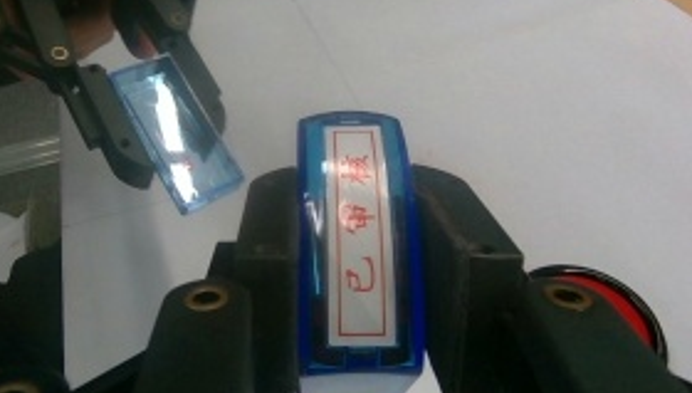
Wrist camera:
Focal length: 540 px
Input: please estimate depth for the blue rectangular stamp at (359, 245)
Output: 8.1 cm
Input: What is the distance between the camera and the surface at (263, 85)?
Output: 38.3 cm
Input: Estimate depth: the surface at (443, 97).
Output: 37.9 cm
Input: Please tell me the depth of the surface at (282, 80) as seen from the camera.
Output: 38.7 cm
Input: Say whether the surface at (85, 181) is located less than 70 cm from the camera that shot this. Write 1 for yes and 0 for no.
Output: 1
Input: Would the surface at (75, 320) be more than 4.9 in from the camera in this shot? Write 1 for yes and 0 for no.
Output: 1
